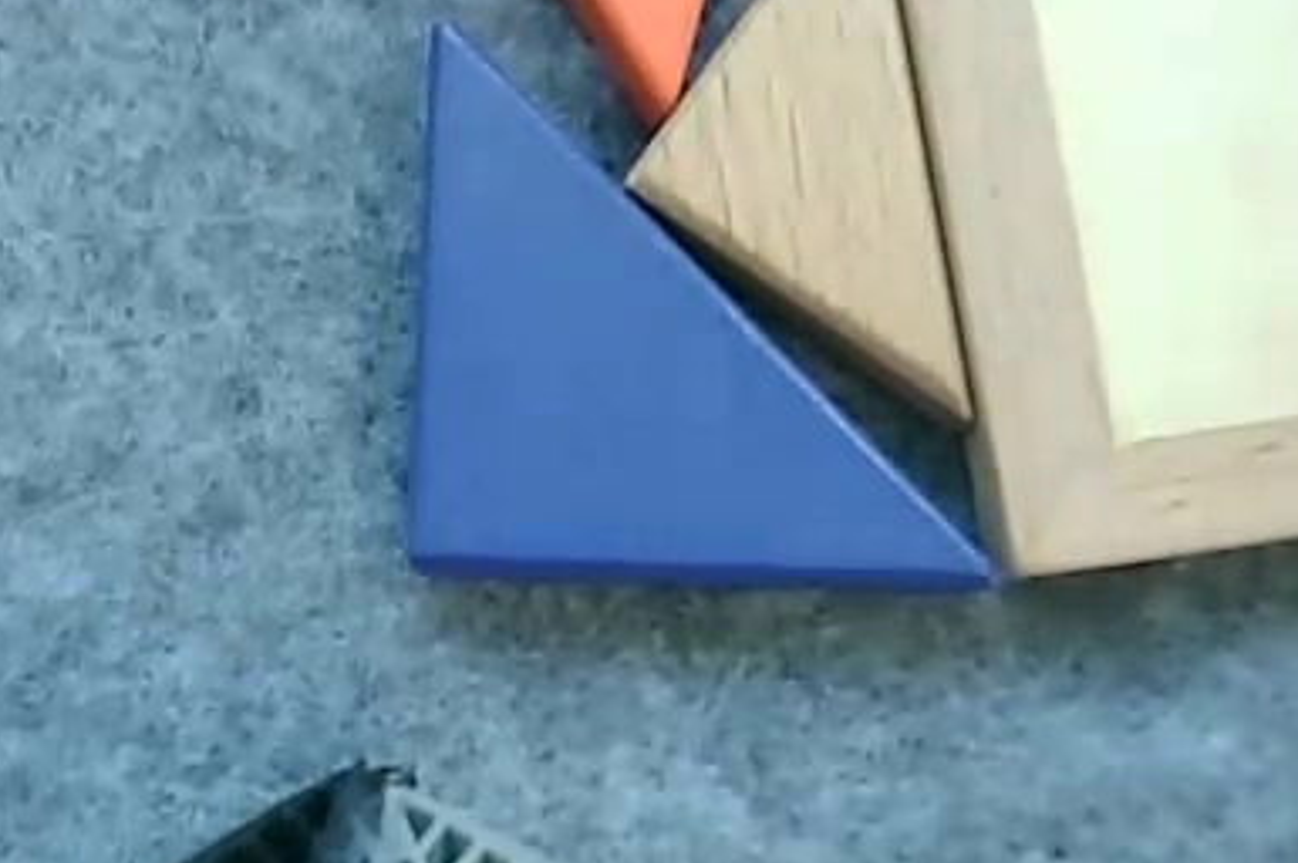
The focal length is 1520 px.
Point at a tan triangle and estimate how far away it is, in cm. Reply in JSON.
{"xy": [787, 163], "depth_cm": 12.0}
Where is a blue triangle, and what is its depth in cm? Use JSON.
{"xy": [615, 433], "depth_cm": 12.0}
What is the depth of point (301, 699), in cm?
13.1
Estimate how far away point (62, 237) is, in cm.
13.4
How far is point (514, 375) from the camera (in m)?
0.121
